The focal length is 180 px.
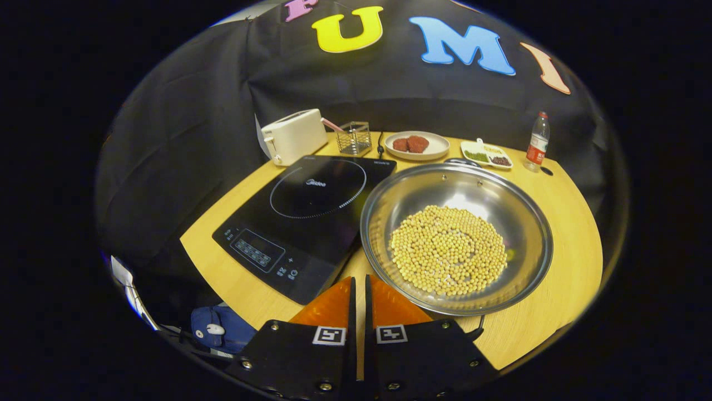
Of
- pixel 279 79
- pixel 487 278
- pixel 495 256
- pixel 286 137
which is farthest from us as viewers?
pixel 279 79

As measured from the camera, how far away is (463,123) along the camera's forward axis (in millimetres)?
517

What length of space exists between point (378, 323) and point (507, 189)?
0.315 metres

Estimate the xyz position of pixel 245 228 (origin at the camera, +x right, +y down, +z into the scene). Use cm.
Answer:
(-20.2, 4.8, 27.5)

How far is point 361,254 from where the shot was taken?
266mm

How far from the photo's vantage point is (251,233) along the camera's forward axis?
26.2 cm

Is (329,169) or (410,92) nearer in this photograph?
(329,169)

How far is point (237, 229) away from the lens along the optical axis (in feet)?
0.904

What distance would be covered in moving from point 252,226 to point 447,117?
0.710 metres

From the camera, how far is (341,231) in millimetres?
248

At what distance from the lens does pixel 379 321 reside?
78 mm

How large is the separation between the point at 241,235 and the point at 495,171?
2.058 feet

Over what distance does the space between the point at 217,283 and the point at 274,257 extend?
15.9cm

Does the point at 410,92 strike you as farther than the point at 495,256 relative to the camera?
Yes

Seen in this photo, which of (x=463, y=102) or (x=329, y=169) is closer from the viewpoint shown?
(x=329, y=169)

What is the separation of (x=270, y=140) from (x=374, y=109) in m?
0.434

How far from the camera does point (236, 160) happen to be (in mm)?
822

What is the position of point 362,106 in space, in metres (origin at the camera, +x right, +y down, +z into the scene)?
(0.022, -0.460, 0.634)

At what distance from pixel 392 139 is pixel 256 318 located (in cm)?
62.8

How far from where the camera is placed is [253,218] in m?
0.292

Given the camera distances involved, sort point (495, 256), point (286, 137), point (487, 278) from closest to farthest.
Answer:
point (487, 278) < point (495, 256) < point (286, 137)

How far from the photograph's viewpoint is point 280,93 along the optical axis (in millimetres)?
677

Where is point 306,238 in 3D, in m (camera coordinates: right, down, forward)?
(-0.071, 0.055, 0.243)
